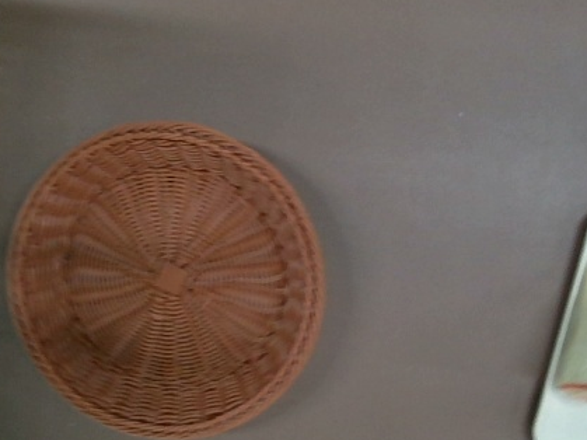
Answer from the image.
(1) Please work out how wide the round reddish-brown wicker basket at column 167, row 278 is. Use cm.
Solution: Probably around 28.9 cm.
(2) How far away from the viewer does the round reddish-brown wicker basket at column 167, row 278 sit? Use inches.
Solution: 21.0 in, roughly.
